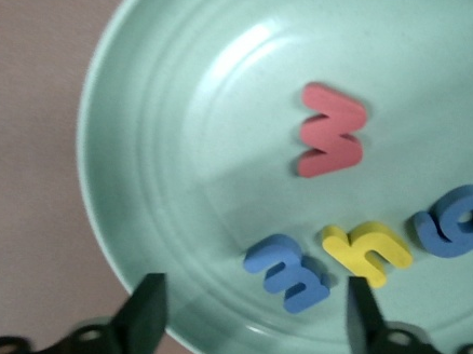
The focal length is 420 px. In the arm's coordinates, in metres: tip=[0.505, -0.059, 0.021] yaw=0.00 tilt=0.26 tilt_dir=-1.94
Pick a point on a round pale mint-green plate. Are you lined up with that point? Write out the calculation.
Round pale mint-green plate: at (436, 3)
Going straight down, the gripper lands at: (263, 275)
Error right in the image ≈ 0.063 m
Error up in the image ≈ 0.112 m
Image right, in the arm's axes = (cos(yaw), sin(yaw)) = (cos(0.00), sin(0.00)) = (1.000, 0.000)
Image up, in the arm's axes = (-sin(yaw), cos(yaw)) = (0.000, 1.000)
Move = error right × image right + error up × image up = 0.063 × (1.000, 0.000) + 0.112 × (0.000, 1.000) = (0.063, 0.112) m
Target = tip + move = (0.505, -0.059) + (0.063, 0.112) = (0.568, 0.053) m
Length of the move = √(0.063² + 0.112²) = 0.129 m
Lined up (within 0.02 m)? 0.129 ≥ 0.02, so no
